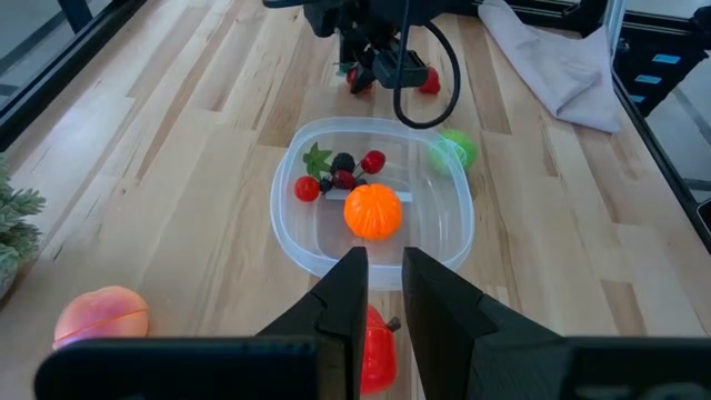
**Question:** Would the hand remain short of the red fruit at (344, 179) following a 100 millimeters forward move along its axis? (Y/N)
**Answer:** Y

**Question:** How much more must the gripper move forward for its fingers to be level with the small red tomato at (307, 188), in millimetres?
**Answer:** 231

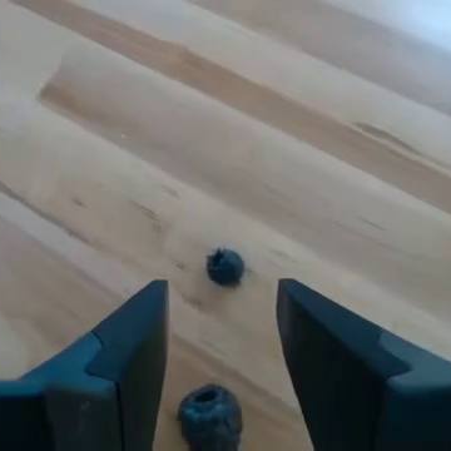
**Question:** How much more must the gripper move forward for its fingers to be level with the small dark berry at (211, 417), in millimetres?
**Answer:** 11

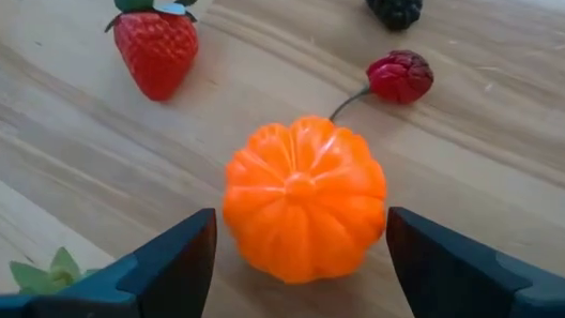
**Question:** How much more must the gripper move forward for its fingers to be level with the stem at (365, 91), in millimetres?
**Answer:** 41

